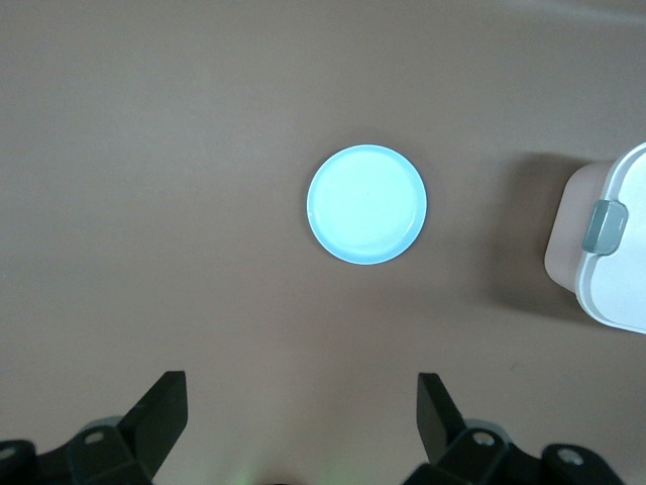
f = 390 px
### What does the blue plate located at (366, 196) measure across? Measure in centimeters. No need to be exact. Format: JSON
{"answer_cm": 19}

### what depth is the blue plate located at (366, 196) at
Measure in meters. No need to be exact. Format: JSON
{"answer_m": 0.62}

